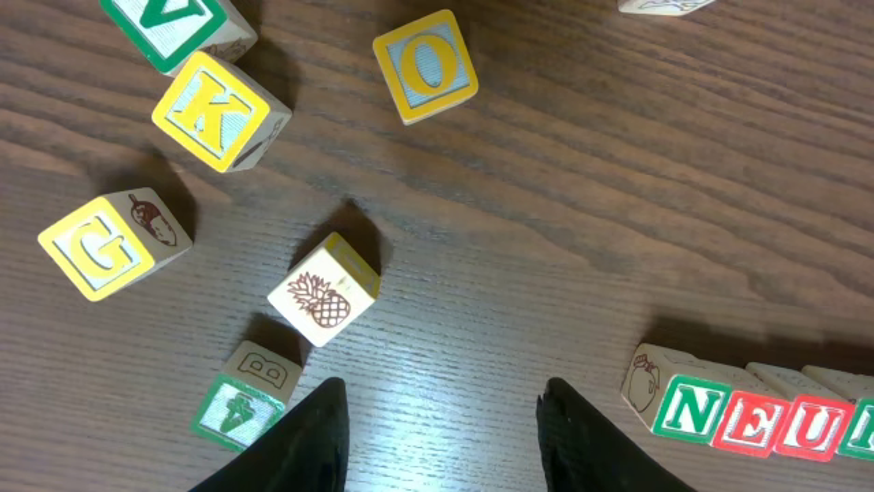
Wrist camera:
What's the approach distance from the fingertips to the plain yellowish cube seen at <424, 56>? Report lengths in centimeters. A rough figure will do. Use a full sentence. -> The forward offset of the plain yellowish cube seen at <424, 56> from the gripper's fingertips along the gripper's pointing direction is 9cm.
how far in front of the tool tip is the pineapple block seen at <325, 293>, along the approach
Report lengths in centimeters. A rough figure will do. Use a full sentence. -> The forward distance from the fingertips along the gripper's axis to the pineapple block seen at <325, 293> is 7cm.
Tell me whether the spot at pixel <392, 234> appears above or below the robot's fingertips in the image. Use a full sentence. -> The spot at pixel <392, 234> appears above the robot's fingertips in the image.
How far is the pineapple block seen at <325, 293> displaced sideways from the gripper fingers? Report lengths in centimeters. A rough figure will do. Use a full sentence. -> The sideways correction needed to align the end effector with the pineapple block seen at <325, 293> is 4cm left.
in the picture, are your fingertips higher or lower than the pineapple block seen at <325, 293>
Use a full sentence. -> The fingertips are lower in the picture.
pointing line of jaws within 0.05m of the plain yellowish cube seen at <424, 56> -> No.
